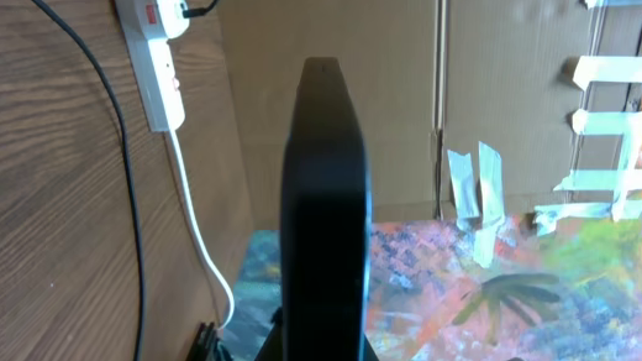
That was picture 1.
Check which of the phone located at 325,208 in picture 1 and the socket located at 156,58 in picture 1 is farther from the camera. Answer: The socket.
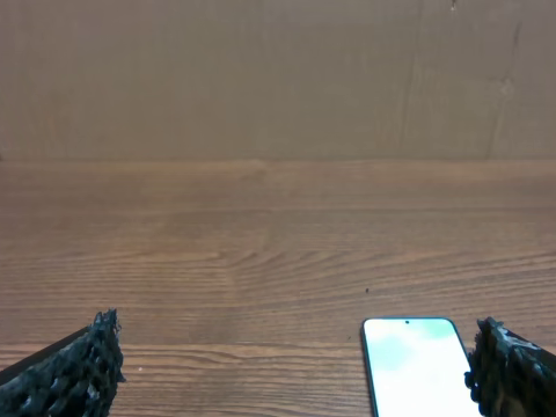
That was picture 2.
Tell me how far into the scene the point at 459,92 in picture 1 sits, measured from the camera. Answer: 865 mm.
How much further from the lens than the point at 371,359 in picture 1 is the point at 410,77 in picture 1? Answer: 780 mm.
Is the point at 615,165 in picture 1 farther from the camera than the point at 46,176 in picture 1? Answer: Yes.
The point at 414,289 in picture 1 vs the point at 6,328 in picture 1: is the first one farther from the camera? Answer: Yes.
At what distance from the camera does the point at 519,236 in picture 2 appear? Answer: 410 mm.
